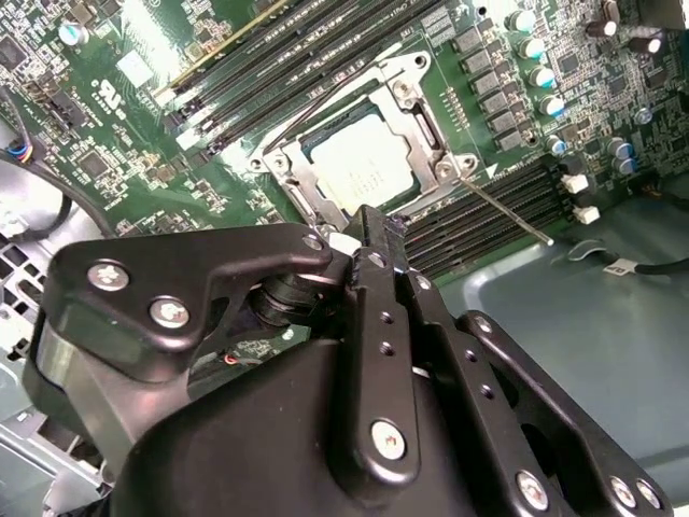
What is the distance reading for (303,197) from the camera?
0.731 ft

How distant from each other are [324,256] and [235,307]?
1.02 inches

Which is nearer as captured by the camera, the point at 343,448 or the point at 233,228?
the point at 343,448

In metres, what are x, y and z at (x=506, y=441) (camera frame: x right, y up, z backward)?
(0.028, -0.032, -0.073)

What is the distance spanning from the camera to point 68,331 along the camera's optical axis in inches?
2.55

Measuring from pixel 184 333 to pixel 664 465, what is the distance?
0.152 meters

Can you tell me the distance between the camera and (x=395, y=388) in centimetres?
7.4

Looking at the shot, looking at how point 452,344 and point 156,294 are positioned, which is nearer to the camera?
point 156,294

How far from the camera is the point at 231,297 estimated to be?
9.4cm

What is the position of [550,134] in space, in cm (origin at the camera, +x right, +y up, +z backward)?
(10.3, 6.0, -21.0)

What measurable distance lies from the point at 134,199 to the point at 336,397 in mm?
203

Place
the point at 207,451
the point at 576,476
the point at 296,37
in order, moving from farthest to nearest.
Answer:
1. the point at 296,37
2. the point at 576,476
3. the point at 207,451

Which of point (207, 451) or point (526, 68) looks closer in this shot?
point (207, 451)

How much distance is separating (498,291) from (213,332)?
18.3cm

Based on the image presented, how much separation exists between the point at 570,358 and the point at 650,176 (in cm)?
11.3

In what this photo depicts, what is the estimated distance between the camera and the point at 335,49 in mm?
191

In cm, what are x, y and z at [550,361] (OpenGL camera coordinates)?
(9.1, -4.6, -18.5)

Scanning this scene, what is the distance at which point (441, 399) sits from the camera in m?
0.088

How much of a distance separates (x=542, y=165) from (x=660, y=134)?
60 mm

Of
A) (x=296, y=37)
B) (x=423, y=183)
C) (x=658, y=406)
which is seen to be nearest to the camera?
(x=658, y=406)

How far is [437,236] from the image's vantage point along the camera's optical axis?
0.237 m

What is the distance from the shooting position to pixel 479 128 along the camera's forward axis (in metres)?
0.209

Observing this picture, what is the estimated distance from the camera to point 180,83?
0.196 meters
